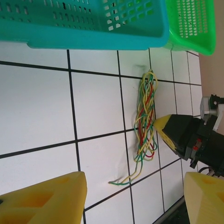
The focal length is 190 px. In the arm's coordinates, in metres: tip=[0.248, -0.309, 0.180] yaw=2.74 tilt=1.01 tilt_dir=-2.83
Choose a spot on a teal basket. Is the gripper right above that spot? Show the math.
Teal basket: at (77, 32)
Going straight down, the gripper lands at: (16, 156)
Gap right in the image ≈ 0.003 m
Gap up in the image ≈ 0.105 m
Image right, in the arm's axes = (cos(yaw), sin(yaw)) = (cos(2.74), sin(2.74)) = (-0.920, 0.391)
Image up, in the arm's axes = (-sin(yaw), cos(yaw)) = (-0.391, -0.920)
Move = gap right · image right + gap up · image up = 0.003 · (-0.920, 0.391) + 0.105 · (-0.391, -0.920) = (-0.044, -0.095) m
Target = tip + move = (0.248, -0.309) + (-0.044, -0.095) = (0.204, -0.404) m
Distance to move = √((-0.044)² + (-0.095)²) = 0.105 m
Lined up (within 0.02 m)? 0.105 ≥ 0.02, so no
